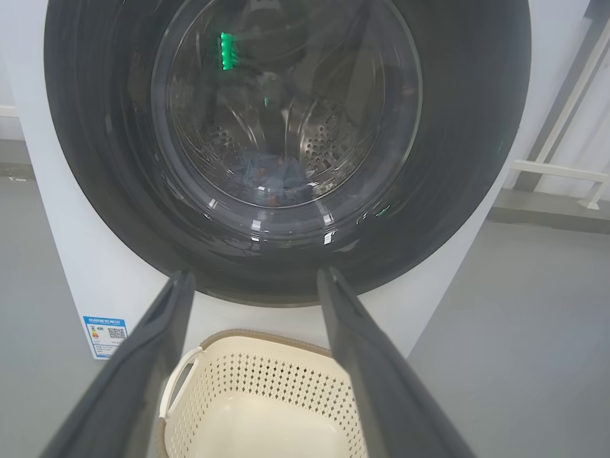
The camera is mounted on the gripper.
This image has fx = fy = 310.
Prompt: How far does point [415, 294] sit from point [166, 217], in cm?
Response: It comes to 39.1 cm.

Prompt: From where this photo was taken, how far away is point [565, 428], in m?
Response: About 0.606 m from the camera.

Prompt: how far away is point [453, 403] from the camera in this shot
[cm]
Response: That's 60.6 cm.

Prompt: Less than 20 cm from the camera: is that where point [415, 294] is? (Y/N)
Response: N.

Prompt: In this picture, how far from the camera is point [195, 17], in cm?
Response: Its depth is about 29.0 cm.

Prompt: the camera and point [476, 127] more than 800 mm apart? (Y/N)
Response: N.

